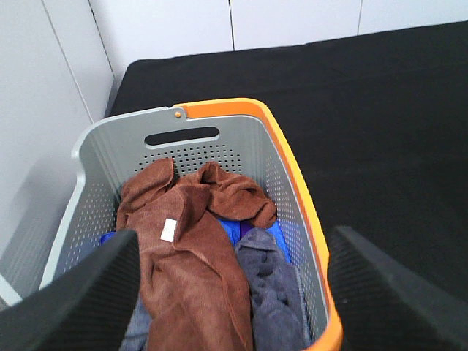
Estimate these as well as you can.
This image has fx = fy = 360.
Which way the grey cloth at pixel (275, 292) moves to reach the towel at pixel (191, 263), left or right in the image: left.
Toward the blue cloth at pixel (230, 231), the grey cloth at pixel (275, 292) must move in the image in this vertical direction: up.
